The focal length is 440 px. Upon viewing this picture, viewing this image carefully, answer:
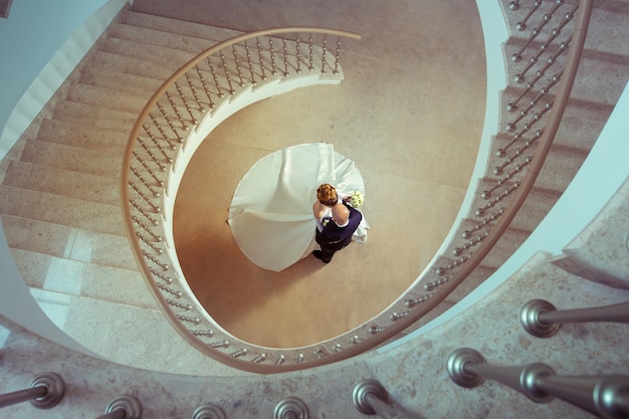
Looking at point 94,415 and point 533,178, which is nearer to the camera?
point 94,415

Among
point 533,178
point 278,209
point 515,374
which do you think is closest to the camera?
point 515,374

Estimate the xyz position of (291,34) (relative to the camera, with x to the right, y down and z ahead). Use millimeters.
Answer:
(-323, -2501, 6289)

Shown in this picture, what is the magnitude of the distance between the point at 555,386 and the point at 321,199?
133 inches

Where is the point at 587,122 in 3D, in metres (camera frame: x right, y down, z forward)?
(2.23, -0.71, 3.59)

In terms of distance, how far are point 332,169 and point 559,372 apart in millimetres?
4541

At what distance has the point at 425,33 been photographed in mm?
6715

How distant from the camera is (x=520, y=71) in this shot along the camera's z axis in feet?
12.6

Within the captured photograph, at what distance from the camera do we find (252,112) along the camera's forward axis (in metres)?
6.36

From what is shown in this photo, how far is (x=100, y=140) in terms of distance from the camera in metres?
4.86

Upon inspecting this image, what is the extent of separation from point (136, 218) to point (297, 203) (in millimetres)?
2336

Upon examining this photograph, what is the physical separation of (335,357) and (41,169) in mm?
3762

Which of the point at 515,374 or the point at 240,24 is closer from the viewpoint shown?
the point at 515,374

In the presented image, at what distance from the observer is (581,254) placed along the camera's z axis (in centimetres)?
169

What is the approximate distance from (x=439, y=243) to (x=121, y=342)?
403 centimetres

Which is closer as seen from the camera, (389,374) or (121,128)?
(389,374)

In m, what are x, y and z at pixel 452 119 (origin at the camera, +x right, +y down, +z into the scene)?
(2.00, -1.31, 6.38)

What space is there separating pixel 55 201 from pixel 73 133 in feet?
3.24

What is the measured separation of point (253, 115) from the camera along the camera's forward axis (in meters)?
6.36

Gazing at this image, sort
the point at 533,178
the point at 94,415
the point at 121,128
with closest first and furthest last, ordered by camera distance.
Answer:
the point at 94,415, the point at 533,178, the point at 121,128

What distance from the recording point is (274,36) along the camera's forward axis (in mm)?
6258

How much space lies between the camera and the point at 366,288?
226 inches

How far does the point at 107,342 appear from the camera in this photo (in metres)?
3.70
